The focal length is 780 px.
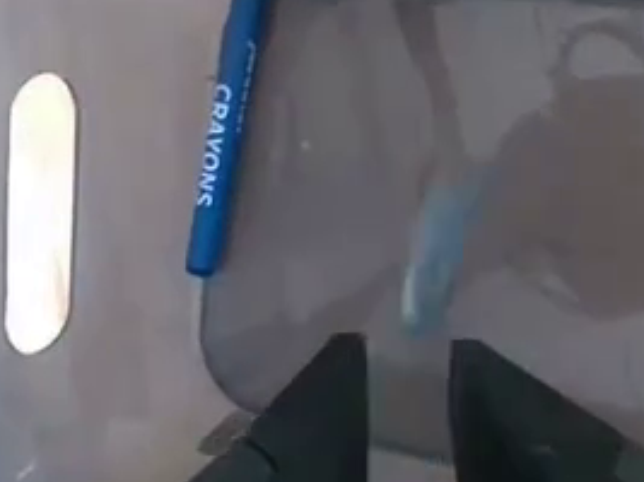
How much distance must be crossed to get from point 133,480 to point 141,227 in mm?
77

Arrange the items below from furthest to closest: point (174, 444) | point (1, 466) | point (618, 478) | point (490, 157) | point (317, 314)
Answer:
point (1, 466) > point (174, 444) > point (317, 314) > point (490, 157) > point (618, 478)

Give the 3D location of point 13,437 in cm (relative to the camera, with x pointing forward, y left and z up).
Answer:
(24.9, 9.7, -6.2)

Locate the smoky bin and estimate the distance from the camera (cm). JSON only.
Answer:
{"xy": [59, 114], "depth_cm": 22.3}

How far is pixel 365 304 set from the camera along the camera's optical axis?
0.650ft

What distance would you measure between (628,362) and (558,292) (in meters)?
0.022

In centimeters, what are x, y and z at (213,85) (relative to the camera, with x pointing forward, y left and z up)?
(20.4, 2.8, 4.1)

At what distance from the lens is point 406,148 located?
0.618ft

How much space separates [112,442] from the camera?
0.772 feet

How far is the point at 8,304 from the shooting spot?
0.790 feet

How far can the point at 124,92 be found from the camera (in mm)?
214

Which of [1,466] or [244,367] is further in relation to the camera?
[1,466]

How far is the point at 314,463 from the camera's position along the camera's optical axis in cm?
6.7

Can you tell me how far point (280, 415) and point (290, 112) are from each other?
0.131 metres

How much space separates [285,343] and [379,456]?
38 millimetres

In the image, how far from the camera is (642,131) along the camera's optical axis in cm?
16.9

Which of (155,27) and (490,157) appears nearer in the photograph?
(490,157)

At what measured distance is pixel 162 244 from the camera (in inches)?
8.56
